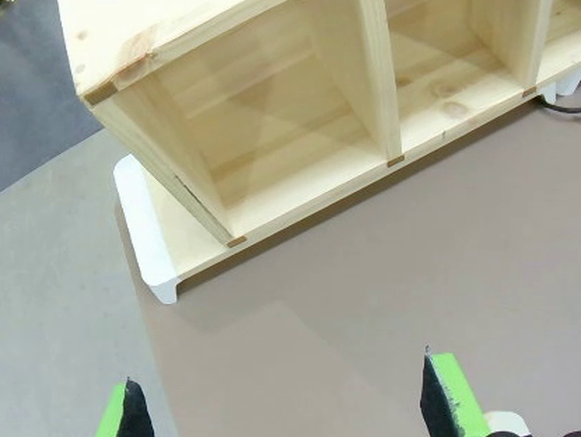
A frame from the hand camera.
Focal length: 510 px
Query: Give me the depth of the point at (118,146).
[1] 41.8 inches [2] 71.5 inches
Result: 2
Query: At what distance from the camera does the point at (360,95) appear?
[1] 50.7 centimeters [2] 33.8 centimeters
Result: 1
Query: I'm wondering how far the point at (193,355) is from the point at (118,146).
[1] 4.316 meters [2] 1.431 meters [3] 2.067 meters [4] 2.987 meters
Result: 2
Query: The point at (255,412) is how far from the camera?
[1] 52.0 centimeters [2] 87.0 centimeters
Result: 1
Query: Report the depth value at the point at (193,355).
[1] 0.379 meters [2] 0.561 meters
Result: 2
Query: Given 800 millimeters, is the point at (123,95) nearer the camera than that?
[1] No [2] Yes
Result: 2
